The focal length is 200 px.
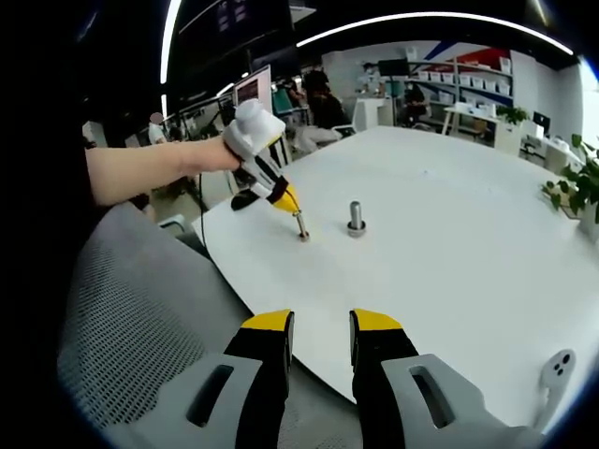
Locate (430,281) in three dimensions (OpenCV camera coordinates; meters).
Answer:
(0.185, 0.090, 0.264)

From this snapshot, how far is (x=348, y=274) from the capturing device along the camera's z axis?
31.2 centimetres

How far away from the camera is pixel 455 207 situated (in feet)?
1.26

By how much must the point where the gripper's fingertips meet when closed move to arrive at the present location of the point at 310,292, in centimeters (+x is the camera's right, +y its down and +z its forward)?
(-1.4, 5.1, 17.0)

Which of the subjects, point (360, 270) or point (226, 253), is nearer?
point (360, 270)

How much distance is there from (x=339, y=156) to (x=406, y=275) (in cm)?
58.2

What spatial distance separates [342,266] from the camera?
32.9 centimetres

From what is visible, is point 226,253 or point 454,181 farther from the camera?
point 454,181

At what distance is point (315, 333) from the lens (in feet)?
0.79

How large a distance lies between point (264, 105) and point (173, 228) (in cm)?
83.7

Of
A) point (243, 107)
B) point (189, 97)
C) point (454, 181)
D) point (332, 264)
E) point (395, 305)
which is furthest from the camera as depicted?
point (189, 97)

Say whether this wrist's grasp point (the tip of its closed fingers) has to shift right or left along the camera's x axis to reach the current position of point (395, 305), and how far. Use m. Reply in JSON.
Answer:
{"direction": "right", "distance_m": 0.108}

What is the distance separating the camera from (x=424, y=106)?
364.7 cm

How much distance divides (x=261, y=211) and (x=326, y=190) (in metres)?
0.19

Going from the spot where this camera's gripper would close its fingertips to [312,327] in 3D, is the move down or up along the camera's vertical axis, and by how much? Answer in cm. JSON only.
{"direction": "down", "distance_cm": 8.9}

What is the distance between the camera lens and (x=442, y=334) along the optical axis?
0.631 ft

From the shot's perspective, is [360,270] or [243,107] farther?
[360,270]

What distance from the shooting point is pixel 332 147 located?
0.86m

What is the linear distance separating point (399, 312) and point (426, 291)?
0.189 ft

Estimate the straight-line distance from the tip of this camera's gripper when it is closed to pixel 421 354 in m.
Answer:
0.17

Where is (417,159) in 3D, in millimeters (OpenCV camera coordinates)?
(385, -237, 623)

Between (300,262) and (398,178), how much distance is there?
384 mm

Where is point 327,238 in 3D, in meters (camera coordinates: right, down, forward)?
(0.029, 0.029, 0.389)

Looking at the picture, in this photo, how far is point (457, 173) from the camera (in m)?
0.51

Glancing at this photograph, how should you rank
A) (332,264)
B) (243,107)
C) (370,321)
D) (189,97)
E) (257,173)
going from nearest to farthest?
(370,321)
(243,107)
(257,173)
(332,264)
(189,97)

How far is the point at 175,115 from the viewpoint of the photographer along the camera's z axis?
3.38 meters

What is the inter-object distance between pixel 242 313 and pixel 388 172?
547mm
